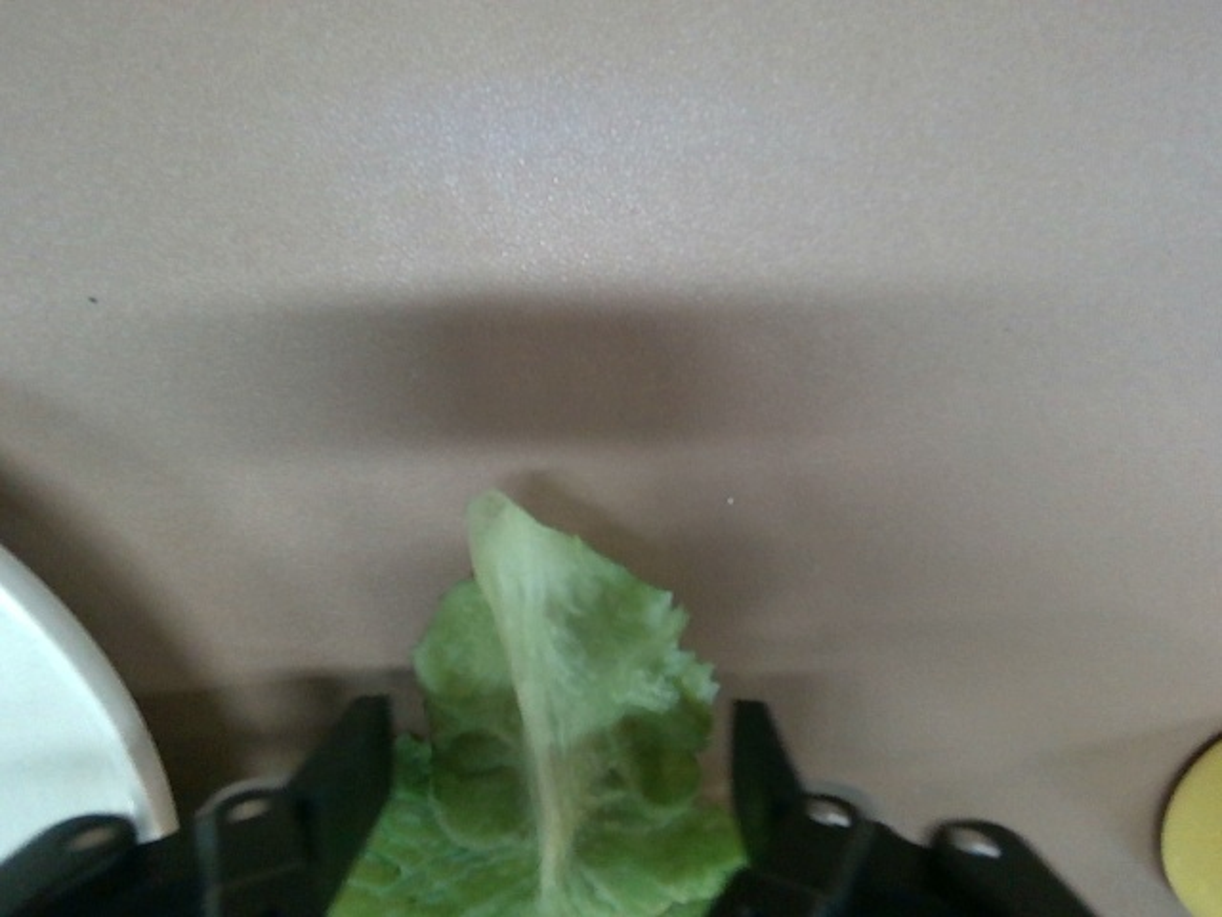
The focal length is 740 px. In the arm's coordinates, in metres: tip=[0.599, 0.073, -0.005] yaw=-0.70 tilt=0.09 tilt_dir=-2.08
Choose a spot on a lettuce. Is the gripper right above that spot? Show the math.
Lettuce: at (554, 767)
Where the gripper would land: (567, 730)
Offset right in the picture ≈ -0.002 m
Offset up in the picture ≈ 0.007 m (measured parallel to the ground, though from here the point appears below the landing spot)
Picture right, in the arm's axes = (cos(yaw), sin(yaw)) = (cos(-0.70), sin(-0.70)) = (0.765, -0.644)
Picture up, in the arm's axes = (-sin(yaw), cos(yaw)) = (0.644, 0.765)
Move = offset right * picture right + offset up * picture up = -0.002 * (0.765, -0.644) + 0.007 * (0.644, 0.765) = (0.003, 0.007) m
Goal = tip + move = (0.599, 0.073) + (0.003, 0.007) = (0.602, 0.080) m
Distance to move = sqrt(0.003^2 + 0.007^2) = 0.008 m
Lined up (within 0.02 m)? 0.008 < 0.02, so yes
